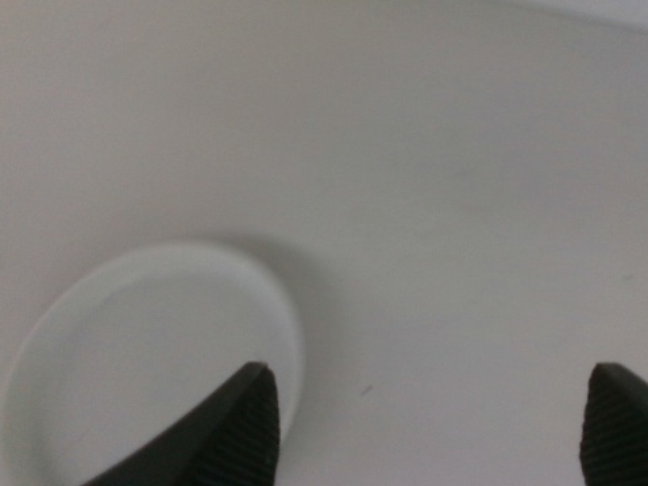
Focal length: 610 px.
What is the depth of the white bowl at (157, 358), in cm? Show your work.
Real size: about 18.6 cm
Opposite edges: (7, 389), (299, 325)
Size in the image = sqrt((299 - 7)^2 + (389 - 325)^2) = 299 px
Depth = focal length * real size / size in the image = 610 * 18.6 / 299 = 37.9 cm
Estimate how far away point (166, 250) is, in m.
0.446
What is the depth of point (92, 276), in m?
0.440
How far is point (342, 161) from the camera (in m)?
0.472
